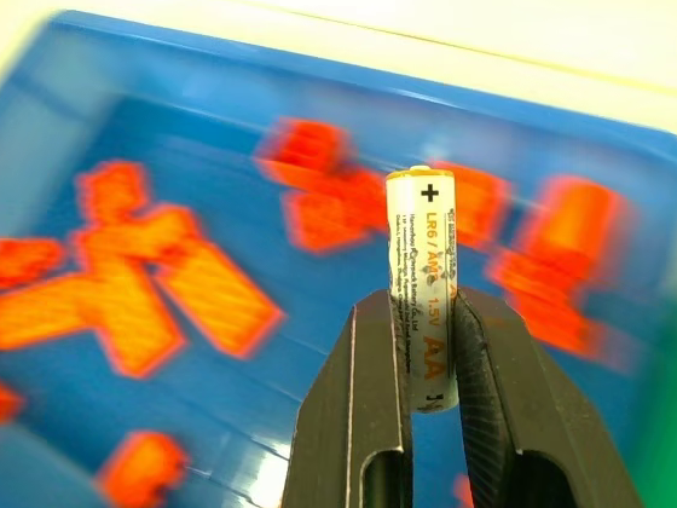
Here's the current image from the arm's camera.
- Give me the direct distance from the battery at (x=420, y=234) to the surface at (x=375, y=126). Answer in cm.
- 15.0 cm
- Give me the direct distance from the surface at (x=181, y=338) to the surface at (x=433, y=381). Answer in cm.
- 17.9 cm
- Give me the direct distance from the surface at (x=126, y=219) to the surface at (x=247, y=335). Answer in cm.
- 10.6 cm
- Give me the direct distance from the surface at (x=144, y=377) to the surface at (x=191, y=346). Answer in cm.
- 2.9 cm
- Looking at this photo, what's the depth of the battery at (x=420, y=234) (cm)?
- 8.7 cm
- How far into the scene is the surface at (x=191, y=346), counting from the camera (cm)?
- 23.6 cm
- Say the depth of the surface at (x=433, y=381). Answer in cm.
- 8.8 cm
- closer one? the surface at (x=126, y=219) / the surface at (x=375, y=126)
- the surface at (x=375, y=126)
